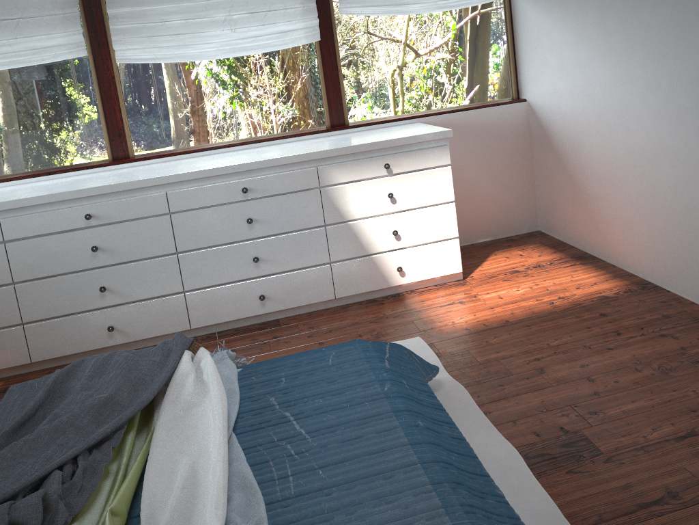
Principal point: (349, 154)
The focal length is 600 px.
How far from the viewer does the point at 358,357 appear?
2.08 metres

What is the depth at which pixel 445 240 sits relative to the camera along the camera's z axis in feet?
11.1

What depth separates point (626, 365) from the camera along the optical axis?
92.8 inches

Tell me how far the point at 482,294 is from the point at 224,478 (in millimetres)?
2068

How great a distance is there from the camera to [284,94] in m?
3.79

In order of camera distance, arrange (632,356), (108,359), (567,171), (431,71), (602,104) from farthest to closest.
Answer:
(431,71), (567,171), (602,104), (632,356), (108,359)

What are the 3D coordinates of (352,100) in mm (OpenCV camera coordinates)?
(20, -353, 3888)

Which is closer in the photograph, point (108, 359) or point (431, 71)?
point (108, 359)

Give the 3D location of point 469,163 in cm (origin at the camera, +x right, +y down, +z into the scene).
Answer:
(81, 6, 398)

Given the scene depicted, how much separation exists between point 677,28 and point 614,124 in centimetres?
67

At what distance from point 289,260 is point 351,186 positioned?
513 mm

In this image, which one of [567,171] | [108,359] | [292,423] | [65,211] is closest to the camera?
[292,423]

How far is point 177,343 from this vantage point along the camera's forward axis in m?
2.08

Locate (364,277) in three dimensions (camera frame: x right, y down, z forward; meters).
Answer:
(0.08, 0.68, 3.29)

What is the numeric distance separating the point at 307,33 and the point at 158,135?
3.65 feet

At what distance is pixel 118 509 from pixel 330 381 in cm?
75

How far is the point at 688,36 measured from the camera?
2.59 meters

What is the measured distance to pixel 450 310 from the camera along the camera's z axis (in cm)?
306

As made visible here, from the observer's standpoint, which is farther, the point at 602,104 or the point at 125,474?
the point at 602,104

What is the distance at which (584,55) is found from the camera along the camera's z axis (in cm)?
333

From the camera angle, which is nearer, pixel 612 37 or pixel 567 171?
pixel 612 37

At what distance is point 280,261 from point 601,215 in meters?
1.84

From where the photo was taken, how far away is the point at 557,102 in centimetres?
368
